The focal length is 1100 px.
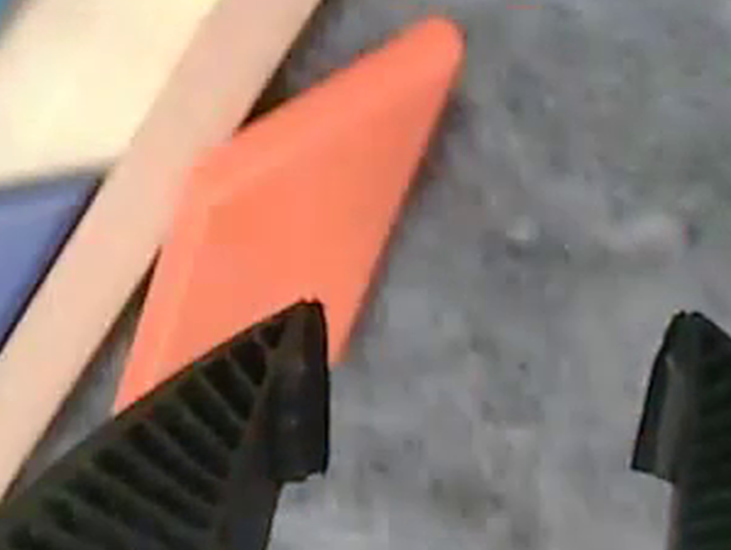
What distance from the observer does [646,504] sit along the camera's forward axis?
6.30 inches

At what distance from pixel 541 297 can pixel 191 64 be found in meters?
0.054

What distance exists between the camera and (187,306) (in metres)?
0.139

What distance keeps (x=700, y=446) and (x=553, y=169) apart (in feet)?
0.152

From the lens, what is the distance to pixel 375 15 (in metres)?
0.132

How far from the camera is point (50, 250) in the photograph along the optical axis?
0.139m

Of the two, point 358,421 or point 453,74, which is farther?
point 358,421

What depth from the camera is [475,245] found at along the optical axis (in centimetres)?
14.3

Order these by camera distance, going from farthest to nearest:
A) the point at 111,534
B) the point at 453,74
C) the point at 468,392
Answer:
the point at 468,392
the point at 453,74
the point at 111,534

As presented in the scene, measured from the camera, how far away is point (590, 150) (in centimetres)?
13.7

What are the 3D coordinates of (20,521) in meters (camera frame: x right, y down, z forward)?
(-0.028, 0.020, 0.094)

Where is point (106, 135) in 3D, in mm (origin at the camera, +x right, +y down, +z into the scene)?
(-32, -17, 137)

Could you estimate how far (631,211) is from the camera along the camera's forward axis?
14.0 centimetres

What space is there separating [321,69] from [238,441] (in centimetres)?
5.0

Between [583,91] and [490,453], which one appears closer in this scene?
[583,91]

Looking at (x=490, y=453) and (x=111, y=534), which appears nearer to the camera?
(x=111, y=534)

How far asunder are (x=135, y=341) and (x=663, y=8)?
0.079 m

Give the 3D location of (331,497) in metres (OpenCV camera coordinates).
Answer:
(-0.005, 0.031, 0.161)

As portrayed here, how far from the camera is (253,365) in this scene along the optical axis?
11.6cm

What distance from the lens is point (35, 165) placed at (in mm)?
139

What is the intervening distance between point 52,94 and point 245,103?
2.4cm

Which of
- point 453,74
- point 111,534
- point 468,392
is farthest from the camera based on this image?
point 468,392
